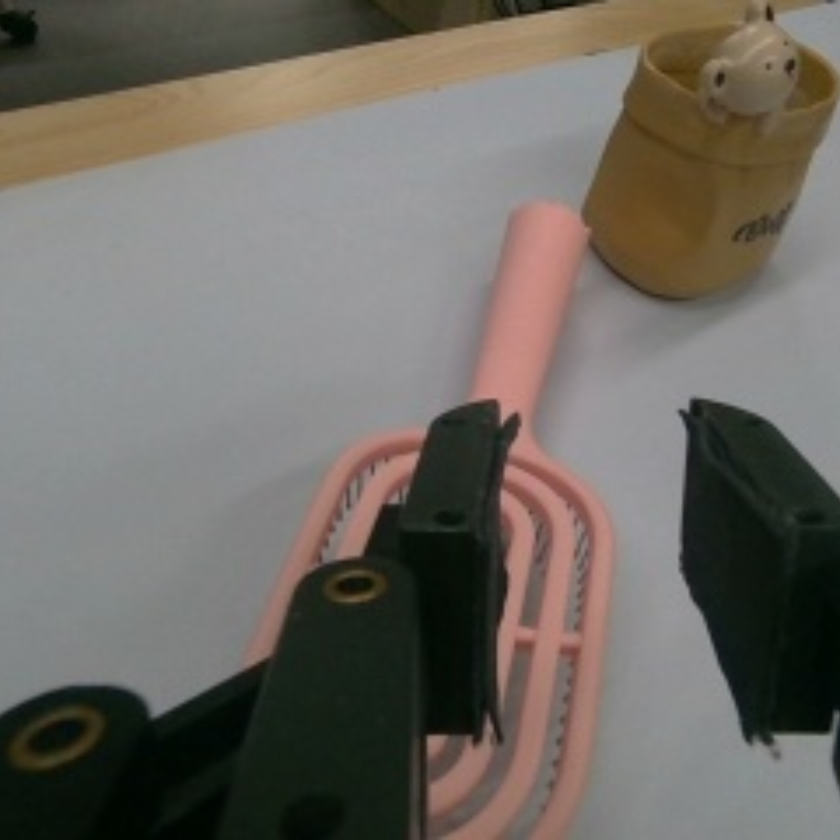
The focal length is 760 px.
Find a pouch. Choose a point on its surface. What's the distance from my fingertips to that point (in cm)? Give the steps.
Where the fingertips would meet: pixel (580, 470), depth ≈ 11.4 cm
Pouch: pixel (708, 166), depth ≈ 25.8 cm
Ahead = object depth - fingertip depth = 25.8 - 11.4 = 14.4 cm
Right of the fingertips ≈ 5.6 cm
Down from the fingertips ≈ -9.4 cm
Distance = √(ahead² + right² + down²) = √(14.4² + 5.6² + (-9.4)²) = 18.1 cm
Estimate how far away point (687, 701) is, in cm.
19.7
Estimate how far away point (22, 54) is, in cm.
150.1
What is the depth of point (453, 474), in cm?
8.7
